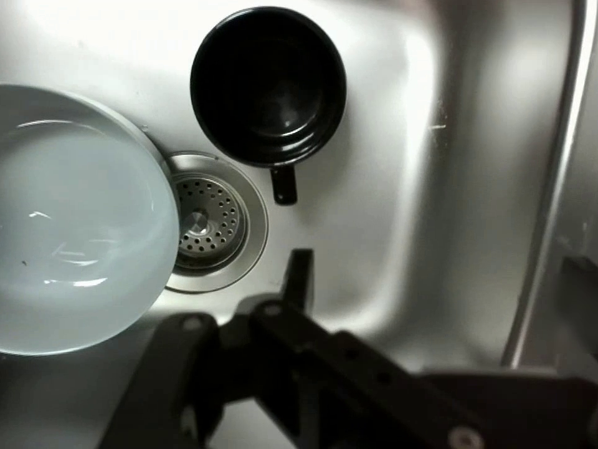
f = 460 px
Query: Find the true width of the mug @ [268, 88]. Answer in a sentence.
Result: I'd estimate 8.7 cm.
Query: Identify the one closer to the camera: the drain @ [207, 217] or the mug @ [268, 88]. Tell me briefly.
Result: Going with the mug.
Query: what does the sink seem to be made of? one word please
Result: metal
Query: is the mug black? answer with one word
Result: yes
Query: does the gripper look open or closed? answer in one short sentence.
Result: the gripper looks closed.
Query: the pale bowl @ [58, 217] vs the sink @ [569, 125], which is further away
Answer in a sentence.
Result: I think the pale bowl.
